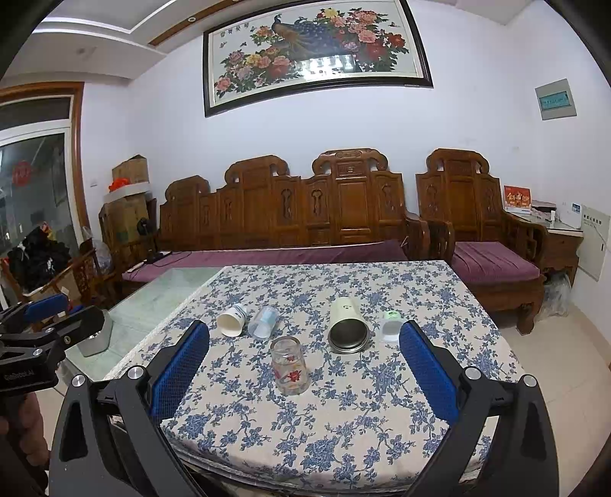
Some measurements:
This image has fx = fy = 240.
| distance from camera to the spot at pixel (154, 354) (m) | 0.50 |
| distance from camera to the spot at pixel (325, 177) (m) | 1.56 |
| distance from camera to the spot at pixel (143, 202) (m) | 1.85 |
